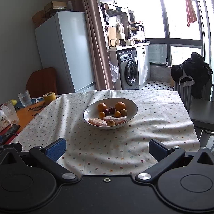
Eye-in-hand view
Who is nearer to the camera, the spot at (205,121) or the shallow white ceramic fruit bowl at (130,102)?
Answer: shallow white ceramic fruit bowl at (130,102)
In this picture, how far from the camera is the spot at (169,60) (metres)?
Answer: 2.577
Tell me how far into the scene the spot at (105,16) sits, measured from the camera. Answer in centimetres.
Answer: 154.9
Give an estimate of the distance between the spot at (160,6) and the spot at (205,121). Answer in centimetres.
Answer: 269.2
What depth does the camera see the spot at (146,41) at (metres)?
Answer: 2.609
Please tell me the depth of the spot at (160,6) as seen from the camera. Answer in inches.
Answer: 79.6
